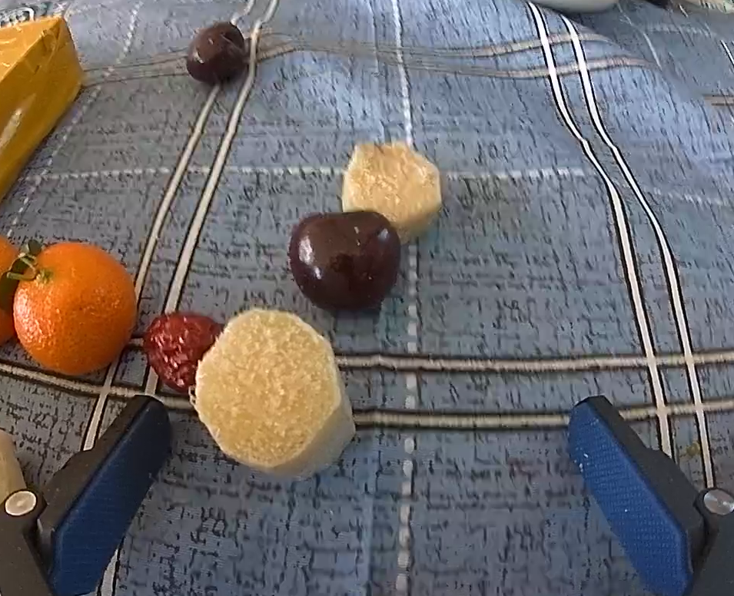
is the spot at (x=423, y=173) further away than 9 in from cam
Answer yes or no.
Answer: No.
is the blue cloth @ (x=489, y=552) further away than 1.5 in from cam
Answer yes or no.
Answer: Yes.
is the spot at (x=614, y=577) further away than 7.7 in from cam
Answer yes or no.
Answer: No.
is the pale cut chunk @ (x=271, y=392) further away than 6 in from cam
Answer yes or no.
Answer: No.
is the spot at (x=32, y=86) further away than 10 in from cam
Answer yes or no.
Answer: No.
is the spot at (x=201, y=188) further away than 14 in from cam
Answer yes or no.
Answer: No.
